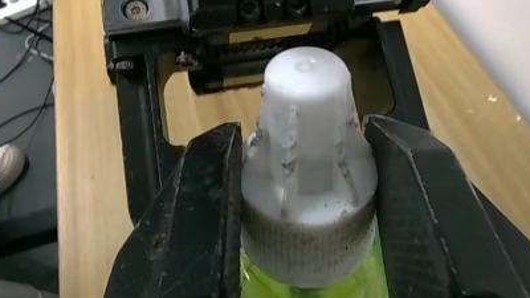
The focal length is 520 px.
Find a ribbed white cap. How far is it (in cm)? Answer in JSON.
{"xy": [308, 168], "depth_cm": 8.5}
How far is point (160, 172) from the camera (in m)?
0.117
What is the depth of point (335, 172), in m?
0.086
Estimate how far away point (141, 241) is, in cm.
6.7
